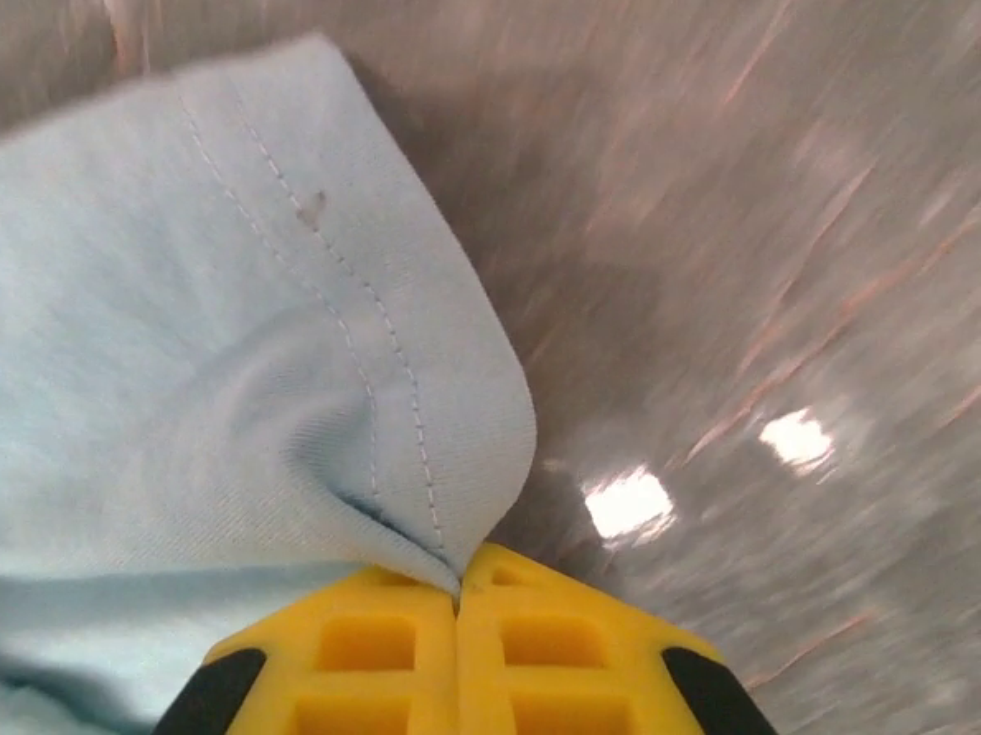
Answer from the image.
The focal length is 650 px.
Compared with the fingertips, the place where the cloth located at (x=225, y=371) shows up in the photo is higher.
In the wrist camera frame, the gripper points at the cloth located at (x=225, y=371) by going up.
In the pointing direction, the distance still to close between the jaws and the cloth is 0.02 meters.
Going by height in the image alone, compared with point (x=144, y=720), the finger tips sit higher.
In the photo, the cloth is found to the left of the gripper.
